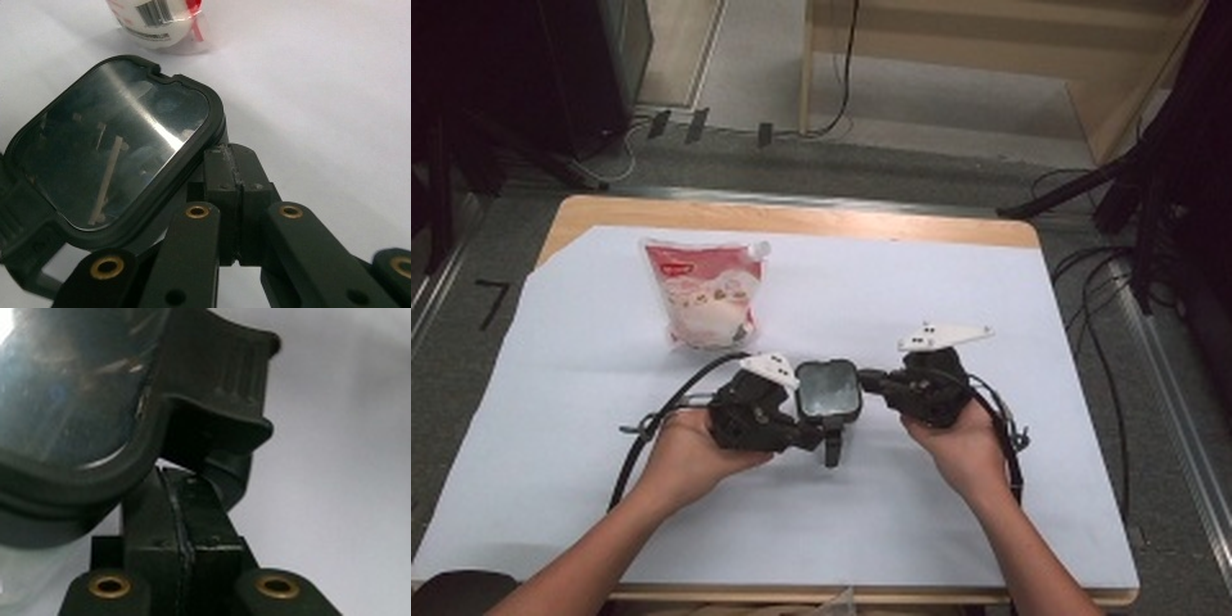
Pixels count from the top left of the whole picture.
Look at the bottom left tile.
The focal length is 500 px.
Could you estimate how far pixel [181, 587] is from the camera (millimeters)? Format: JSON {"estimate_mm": 82}
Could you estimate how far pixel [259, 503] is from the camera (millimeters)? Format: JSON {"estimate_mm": 200}
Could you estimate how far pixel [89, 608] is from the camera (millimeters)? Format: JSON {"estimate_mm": 67}
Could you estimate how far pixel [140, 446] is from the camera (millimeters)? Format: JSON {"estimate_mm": 80}
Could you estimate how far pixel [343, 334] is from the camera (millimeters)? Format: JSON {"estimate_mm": 282}
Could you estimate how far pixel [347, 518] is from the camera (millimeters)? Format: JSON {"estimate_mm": 221}
